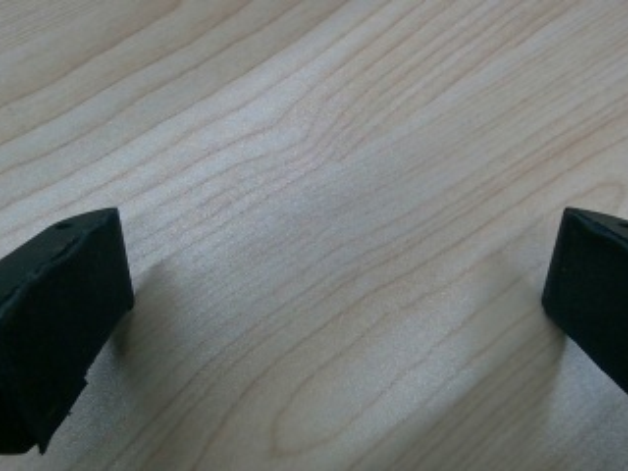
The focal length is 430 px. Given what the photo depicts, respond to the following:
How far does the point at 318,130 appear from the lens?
11.9 cm

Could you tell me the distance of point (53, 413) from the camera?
63 millimetres

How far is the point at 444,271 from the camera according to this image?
0.344 ft

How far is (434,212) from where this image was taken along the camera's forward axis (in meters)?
0.111

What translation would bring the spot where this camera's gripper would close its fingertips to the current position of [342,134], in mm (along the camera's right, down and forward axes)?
(-1, -30, 7)

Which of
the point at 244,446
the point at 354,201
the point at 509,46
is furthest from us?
the point at 509,46

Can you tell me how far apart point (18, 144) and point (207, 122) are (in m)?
0.051

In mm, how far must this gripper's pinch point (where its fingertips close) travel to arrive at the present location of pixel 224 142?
43

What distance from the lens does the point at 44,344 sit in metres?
0.061

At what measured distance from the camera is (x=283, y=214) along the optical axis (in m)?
0.109

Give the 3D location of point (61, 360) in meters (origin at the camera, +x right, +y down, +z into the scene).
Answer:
(-0.039, 0.019, 0.065)

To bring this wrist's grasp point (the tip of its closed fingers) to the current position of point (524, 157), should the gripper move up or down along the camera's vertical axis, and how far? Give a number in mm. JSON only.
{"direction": "up", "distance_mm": 23}

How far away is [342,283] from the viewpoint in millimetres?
103

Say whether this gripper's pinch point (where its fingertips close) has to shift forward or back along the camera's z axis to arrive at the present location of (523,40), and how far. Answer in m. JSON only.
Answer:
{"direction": "forward", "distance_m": 0.021}

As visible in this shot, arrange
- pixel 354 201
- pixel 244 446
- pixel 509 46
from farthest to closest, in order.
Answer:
pixel 509 46, pixel 354 201, pixel 244 446

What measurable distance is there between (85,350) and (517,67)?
13.5 centimetres

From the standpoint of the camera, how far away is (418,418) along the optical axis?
0.093 metres

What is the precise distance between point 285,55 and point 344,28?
0.83 inches

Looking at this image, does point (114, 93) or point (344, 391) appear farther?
point (114, 93)

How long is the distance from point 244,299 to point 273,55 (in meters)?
0.074

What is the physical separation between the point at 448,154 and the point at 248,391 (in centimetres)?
8.0

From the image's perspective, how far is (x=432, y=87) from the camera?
125 millimetres

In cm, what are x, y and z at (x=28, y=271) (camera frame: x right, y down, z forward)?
(-4.1, 0.5, 6.1)

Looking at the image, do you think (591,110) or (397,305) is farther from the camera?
(591,110)

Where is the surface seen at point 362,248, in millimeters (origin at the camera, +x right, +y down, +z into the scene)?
(12, 3, 106)

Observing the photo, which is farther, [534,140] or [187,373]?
[534,140]

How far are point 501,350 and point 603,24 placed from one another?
4.28 inches
